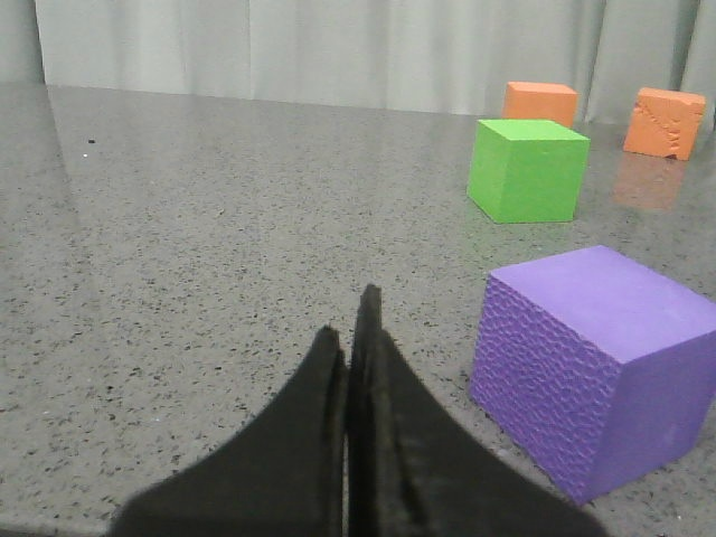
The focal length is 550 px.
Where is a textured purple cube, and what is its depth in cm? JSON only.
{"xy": [595, 371], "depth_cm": 16.5}
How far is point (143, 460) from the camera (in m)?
0.19
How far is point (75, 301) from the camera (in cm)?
27.7
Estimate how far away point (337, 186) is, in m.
0.45
